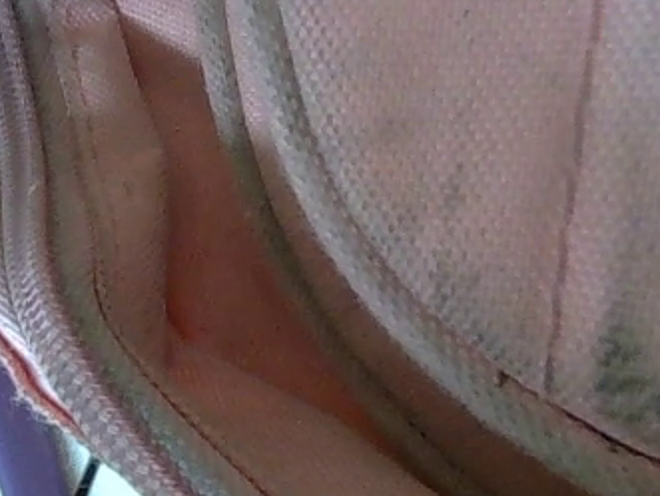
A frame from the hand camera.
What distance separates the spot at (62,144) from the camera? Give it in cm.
11.5

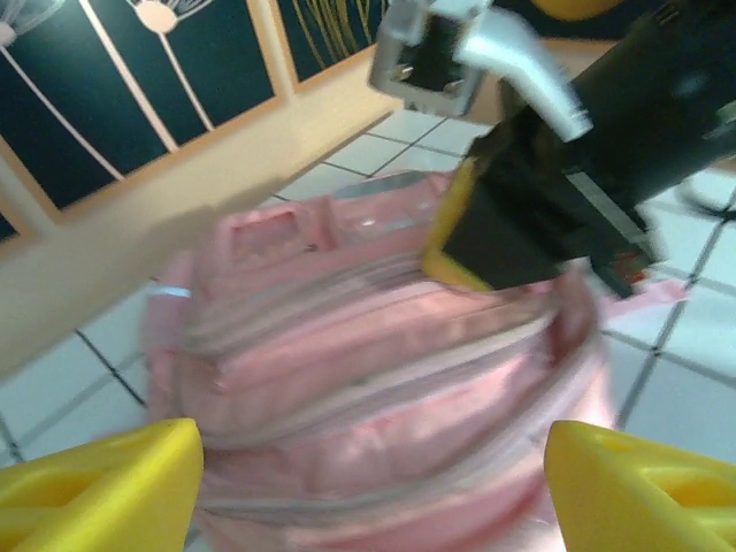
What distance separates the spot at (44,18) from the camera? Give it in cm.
41.8

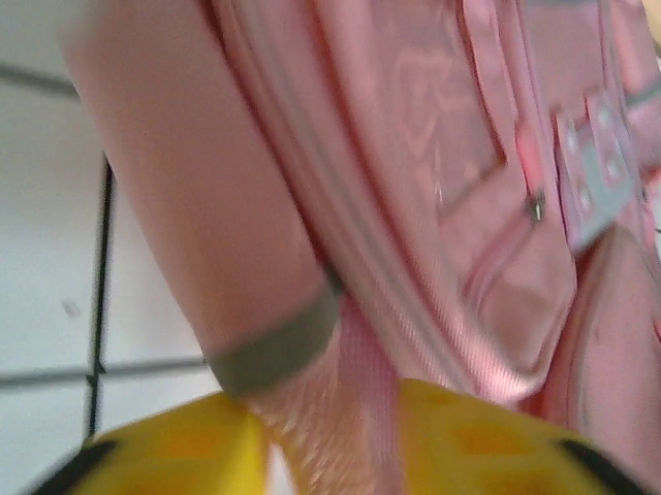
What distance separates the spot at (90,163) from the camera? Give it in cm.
14.5

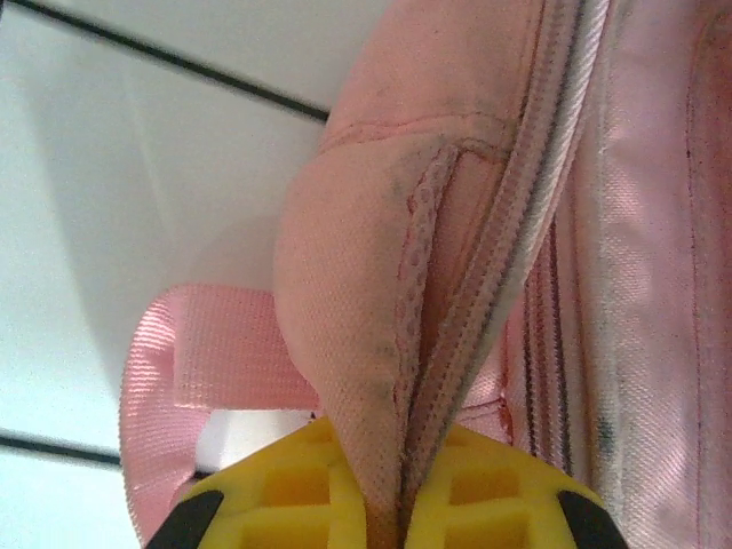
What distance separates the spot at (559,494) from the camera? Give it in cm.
6.5

